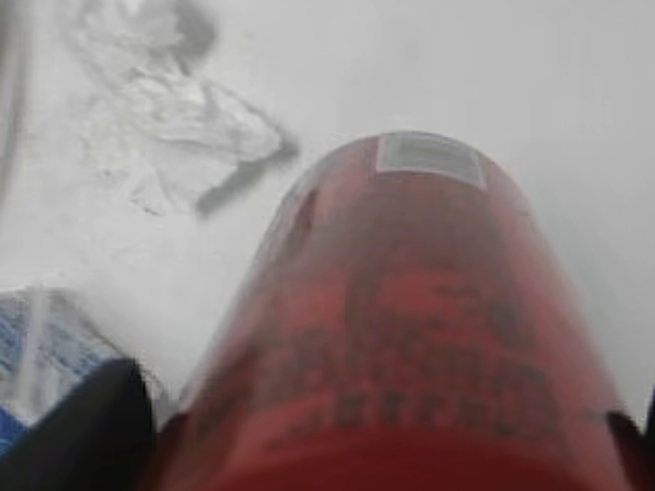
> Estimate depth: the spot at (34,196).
Around 15.4 inches.
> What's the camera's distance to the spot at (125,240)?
Around 15.3 inches.
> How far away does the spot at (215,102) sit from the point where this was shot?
Around 14.7 inches.
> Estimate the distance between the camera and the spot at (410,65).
Around 14.9 inches.
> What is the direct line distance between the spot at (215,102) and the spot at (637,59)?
Around 6.1 inches.
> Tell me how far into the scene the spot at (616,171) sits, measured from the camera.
Around 14.6 inches.
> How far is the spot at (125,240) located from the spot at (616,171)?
Around 7.3 inches.
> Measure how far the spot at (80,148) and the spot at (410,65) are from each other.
Around 5.0 inches.
